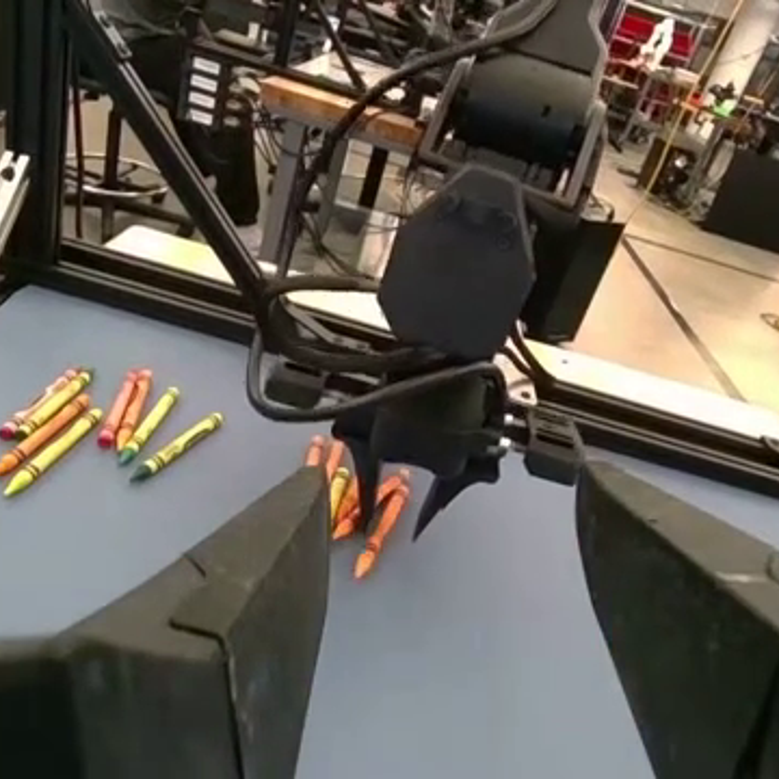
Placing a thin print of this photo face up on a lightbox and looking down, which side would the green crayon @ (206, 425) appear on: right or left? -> left
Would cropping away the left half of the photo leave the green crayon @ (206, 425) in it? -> no
